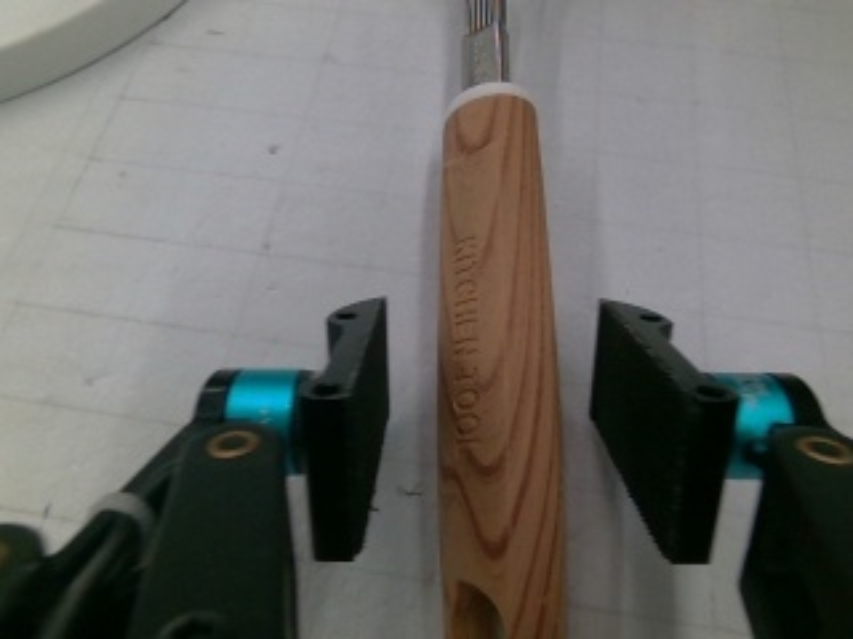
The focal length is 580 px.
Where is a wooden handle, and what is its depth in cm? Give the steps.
Location: (499, 331)
Endpoints: (441, 367), (555, 367)
Size in pixels = 555 − 441 = 114 px
True size ≈ 1.9 cm
Depth = focal length × true size ÷ size in pixels = 580 × 1.9 ÷ 114 = 9.7 cm
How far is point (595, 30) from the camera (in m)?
0.156
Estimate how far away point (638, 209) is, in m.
0.132
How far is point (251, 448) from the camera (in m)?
0.066
